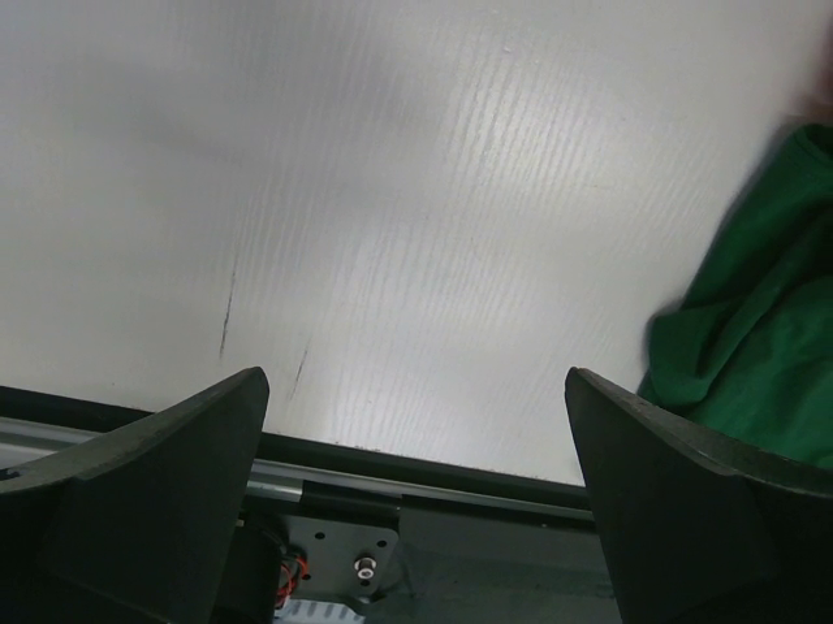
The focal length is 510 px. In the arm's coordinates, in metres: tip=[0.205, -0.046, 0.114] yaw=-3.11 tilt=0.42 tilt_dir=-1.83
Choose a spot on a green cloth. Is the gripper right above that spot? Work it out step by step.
Green cloth: pixel (742, 358)
Where the gripper would land: (380, 259)
Gap right in the image ≈ 0.180 m
Gap up in the image ≈ -0.048 m
Image right, in the arm's axes = (cos(yaw), sin(yaw)) = (cos(-3.11), sin(-3.11)) = (-1.000, -0.032)
Image up, in the arm's axes = (-sin(yaw), cos(yaw)) = (0.032, -1.000)
Move = gap right · image right + gap up · image up = 0.180 · (-1.000, -0.032) + (-0.048) · (0.032, -1.000) = (-0.182, 0.042) m
New position = tip + move = (0.205, -0.046) + (-0.182, 0.042) = (0.023, -0.004) m
Distance to move = √((-0.182)² + 0.042²) = 0.187 m
Lined up (within 0.02 m)? 0.187 ≥ 0.02, so no
